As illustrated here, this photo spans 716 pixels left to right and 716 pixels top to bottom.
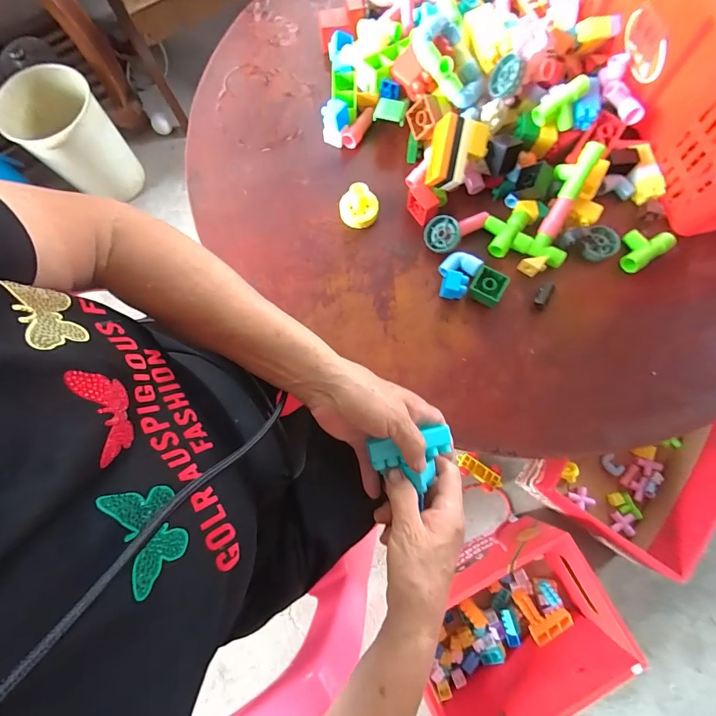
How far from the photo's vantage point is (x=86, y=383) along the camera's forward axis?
0.663 feet

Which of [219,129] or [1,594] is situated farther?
[219,129]

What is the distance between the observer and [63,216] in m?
0.242

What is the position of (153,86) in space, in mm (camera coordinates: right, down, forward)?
(-686, -909, 1218)

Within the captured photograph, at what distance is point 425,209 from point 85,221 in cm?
31.7

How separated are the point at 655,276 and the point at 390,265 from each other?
0.307 m

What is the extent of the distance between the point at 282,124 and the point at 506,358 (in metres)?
0.418

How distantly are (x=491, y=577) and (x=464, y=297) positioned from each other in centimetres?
54.8

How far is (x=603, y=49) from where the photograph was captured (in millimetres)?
467

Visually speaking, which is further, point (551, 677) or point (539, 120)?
point (551, 677)

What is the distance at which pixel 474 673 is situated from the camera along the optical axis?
787mm

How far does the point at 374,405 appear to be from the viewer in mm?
266

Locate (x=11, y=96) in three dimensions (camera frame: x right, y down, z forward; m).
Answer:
(-0.983, -0.743, 1.031)

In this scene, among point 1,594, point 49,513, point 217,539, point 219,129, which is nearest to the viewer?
point 1,594

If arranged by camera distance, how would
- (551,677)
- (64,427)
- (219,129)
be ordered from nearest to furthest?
(64,427) → (219,129) → (551,677)

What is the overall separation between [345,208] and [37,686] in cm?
43.2

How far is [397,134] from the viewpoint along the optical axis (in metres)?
0.463

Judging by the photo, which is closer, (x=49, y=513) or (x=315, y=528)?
(x=49, y=513)

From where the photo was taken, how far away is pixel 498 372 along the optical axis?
392mm

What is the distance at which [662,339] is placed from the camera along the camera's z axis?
15.96 inches

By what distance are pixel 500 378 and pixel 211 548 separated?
30.9 cm

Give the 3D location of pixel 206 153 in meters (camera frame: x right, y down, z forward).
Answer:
(-0.197, -0.266, 0.473)

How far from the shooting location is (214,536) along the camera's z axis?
237 mm
